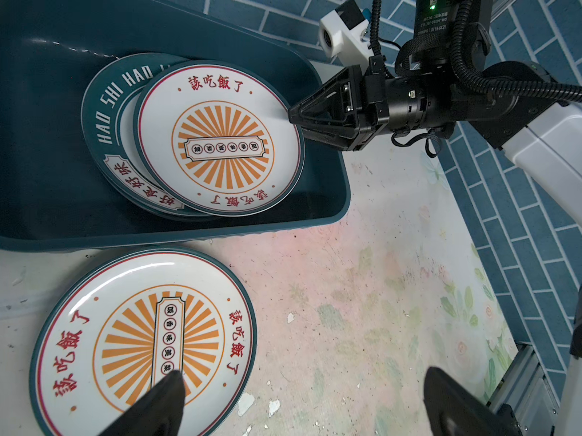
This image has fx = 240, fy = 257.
Which side of the frame should the arm head for if it wants to avoid the green-rimmed plate at x=109, y=113: right or left?
[1] left
[2] right
2
Which side, left or right, should the arm veer to avoid clipping the green-rimmed plate at x=109, y=113?
[1] right
[2] left
1
